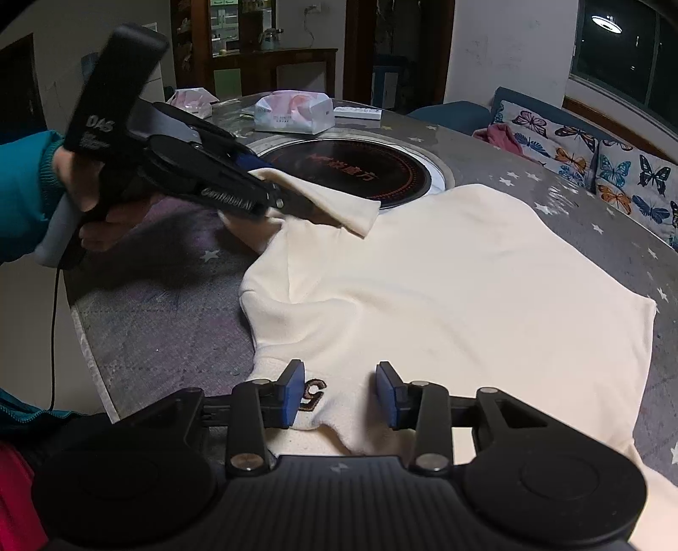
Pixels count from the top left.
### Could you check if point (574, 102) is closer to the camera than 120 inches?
yes

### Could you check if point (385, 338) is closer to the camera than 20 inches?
yes

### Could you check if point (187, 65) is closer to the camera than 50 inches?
no

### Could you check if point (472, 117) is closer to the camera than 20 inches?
no

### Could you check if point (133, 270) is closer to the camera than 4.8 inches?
no

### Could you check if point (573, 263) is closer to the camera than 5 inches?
no

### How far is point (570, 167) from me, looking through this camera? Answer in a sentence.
I'd say 47.0 inches.

